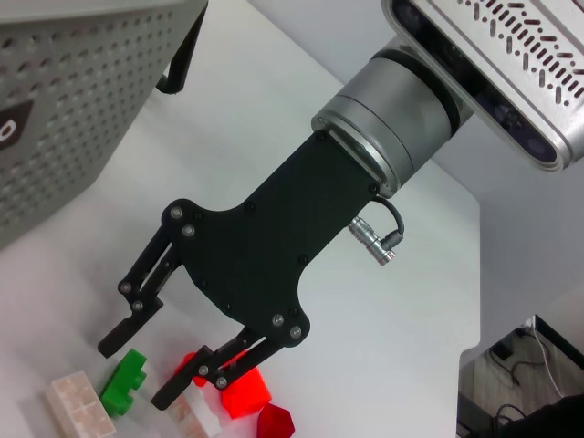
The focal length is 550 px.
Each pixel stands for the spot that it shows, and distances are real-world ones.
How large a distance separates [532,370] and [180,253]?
228.2 cm

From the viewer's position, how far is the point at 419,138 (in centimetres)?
22.6

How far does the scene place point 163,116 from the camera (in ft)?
1.57

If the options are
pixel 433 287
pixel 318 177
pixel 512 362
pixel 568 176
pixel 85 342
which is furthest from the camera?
pixel 512 362

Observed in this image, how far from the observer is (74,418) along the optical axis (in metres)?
0.23

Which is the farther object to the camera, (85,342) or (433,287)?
(433,287)

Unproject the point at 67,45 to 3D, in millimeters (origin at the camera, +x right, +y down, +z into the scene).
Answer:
(-74, -61, 191)

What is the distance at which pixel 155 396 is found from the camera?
25.9 cm

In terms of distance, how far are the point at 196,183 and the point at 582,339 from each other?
255.4cm

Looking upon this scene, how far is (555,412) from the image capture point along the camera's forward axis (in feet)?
4.51

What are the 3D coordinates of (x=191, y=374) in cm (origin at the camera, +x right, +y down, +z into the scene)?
(-4.3, 6.9, 25.3)

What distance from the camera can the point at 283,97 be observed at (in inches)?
26.84

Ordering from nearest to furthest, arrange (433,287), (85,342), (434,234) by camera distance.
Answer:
(85,342), (433,287), (434,234)

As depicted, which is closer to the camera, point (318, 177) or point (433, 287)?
point (318, 177)

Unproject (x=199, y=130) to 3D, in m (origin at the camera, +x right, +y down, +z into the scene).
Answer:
(-0.077, -0.083, 0.497)

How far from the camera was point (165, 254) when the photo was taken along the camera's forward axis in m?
0.25

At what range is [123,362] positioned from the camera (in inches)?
10.35

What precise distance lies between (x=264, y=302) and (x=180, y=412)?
0.08 meters

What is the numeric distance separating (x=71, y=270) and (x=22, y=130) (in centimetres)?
11.5

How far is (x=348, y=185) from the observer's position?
0.765 feet

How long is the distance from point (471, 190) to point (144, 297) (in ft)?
2.41

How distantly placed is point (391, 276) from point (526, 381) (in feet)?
6.08

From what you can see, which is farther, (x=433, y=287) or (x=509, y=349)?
(x=509, y=349)
